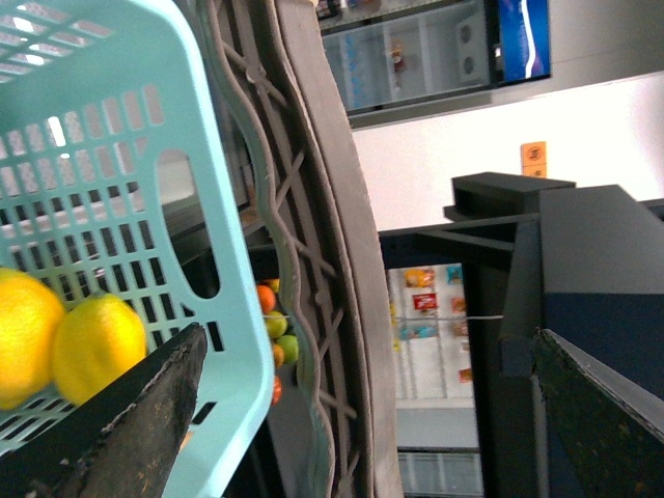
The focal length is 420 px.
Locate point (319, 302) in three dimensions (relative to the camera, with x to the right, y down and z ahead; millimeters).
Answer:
(-2, 10, 84)

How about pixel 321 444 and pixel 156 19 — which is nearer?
pixel 321 444

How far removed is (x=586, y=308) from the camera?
0.272m

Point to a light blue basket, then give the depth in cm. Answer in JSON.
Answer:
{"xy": [125, 125], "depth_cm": 28.1}

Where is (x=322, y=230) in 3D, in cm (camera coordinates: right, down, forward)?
(-0.2, -0.5, 8.4)

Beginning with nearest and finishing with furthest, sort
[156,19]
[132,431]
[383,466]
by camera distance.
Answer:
1. [132,431]
2. [383,466]
3. [156,19]

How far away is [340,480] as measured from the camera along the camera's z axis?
0.094 m

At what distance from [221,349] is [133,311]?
0.071m

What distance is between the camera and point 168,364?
81 millimetres

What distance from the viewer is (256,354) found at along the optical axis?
1.023 feet

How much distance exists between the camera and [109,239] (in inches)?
12.42

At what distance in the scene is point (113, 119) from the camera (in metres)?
0.283

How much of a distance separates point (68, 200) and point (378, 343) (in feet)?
0.957

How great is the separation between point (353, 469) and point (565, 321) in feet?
0.785

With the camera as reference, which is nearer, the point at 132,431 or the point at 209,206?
the point at 132,431

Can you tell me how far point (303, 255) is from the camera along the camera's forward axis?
0.272 ft

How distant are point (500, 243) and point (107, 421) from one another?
553 mm

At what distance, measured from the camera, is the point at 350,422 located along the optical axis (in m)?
0.093
